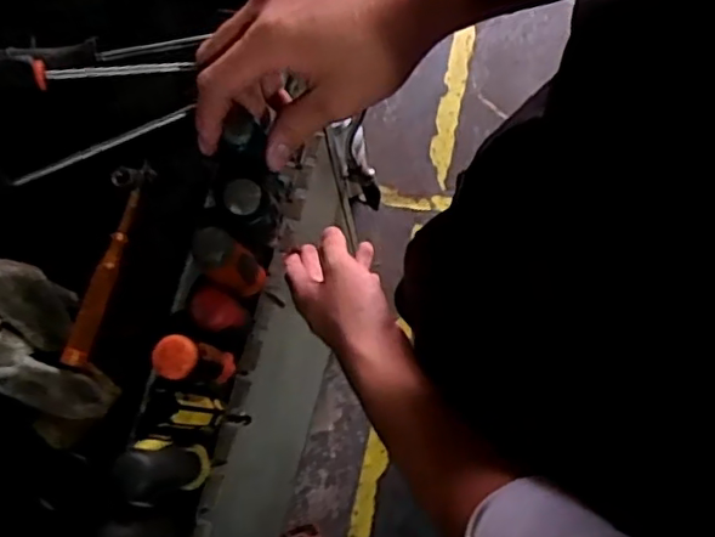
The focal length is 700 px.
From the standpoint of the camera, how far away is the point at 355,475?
133.1cm

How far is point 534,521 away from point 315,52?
255mm

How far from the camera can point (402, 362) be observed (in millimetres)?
450

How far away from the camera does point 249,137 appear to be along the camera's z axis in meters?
0.38

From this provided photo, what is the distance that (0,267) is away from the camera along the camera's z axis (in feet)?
1.31

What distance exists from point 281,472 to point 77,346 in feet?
2.73

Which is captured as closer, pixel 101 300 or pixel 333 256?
pixel 101 300

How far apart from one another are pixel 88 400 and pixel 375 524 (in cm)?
101.8

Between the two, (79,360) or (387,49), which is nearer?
(387,49)

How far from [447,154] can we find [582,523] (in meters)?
1.17

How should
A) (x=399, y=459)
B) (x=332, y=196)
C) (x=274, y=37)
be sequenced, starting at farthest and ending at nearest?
(x=332, y=196) → (x=399, y=459) → (x=274, y=37)

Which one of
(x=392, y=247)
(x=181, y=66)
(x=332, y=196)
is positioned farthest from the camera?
(x=392, y=247)

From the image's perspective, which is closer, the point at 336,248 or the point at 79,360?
the point at 79,360

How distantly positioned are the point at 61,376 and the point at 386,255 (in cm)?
104.6

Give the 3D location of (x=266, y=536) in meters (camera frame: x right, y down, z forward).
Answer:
(-0.154, 0.453, 1.180)

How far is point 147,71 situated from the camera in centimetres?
43.3

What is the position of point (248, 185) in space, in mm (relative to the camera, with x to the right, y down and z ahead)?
(-60, -46, 382)

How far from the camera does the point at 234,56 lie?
349 mm

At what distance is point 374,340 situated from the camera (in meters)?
0.46

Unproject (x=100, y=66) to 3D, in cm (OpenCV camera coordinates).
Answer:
(-15.9, -12.5, 43.0)

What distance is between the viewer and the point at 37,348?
1.330 feet

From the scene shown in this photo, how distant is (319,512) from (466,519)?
1.02 m

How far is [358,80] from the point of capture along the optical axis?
0.36 meters
